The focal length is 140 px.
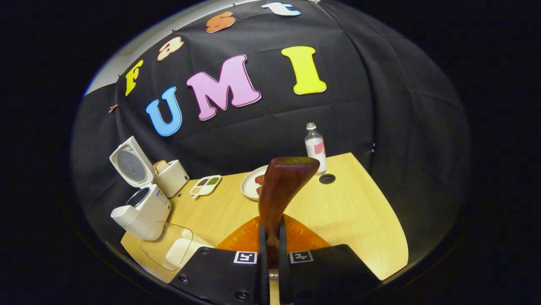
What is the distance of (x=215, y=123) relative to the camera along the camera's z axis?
0.648 m

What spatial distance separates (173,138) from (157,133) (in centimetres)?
17.5

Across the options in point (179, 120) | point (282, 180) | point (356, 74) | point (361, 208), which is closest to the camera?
point (282, 180)

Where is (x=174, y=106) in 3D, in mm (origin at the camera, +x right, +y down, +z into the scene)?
(-576, -334, 602)

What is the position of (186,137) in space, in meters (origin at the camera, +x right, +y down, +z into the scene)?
(-0.511, -0.126, 0.690)

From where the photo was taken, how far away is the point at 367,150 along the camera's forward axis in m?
0.646

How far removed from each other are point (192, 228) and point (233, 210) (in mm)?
178

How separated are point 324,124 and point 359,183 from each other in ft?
1.251

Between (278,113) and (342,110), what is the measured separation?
1.052 ft

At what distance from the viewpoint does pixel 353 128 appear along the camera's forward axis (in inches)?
23.67

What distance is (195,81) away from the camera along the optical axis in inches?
21.15

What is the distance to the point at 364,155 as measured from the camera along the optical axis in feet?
2.178

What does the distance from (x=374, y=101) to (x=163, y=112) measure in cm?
123.4

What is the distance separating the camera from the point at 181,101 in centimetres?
59.2

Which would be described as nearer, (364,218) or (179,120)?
(364,218)

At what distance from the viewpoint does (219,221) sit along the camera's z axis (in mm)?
366

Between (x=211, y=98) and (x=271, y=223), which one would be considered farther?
(x=211, y=98)

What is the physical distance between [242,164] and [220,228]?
0.454m

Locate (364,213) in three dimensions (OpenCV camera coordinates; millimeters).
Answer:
(221, 155, 239)

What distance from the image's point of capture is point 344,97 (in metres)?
0.534

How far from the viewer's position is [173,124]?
65.5 cm

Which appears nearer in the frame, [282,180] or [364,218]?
[282,180]

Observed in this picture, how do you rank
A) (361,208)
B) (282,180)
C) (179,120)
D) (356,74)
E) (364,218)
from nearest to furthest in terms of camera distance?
(282,180)
(364,218)
(361,208)
(356,74)
(179,120)
